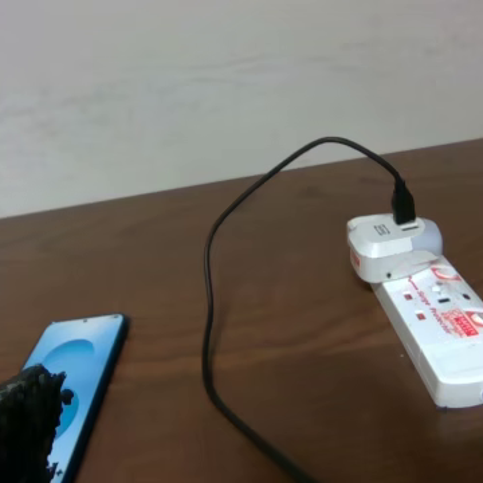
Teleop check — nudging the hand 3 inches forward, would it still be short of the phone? Yes
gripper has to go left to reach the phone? Yes
